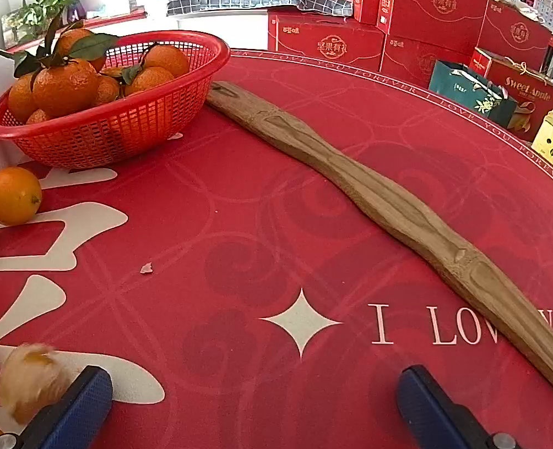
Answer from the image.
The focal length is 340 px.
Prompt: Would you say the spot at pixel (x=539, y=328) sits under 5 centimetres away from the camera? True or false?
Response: False

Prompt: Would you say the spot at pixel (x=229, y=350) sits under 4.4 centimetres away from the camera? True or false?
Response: False

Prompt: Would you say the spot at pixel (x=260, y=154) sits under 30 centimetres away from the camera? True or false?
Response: True

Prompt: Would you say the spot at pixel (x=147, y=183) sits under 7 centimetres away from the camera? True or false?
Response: False

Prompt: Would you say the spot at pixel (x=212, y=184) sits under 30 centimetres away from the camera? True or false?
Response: True

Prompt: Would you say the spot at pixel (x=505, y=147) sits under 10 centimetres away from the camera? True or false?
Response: False

